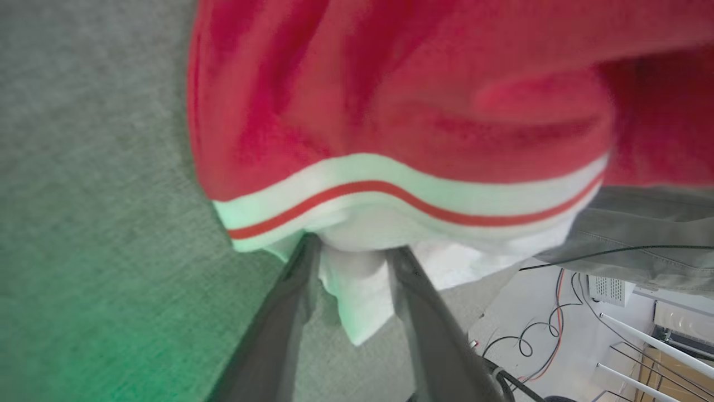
[request] I want to know how far the surface at (224, 325) is from the camera. In centimetres, please. Round it.
[reply] 7
[request] Is the surface at (174, 358) at less than 20 centimetres from the camera?
[reply] yes
[request] Can you estimate how far the surface at (326, 353) is from the surface at (369, 388), in centimetres? Round it.
[reply] 3
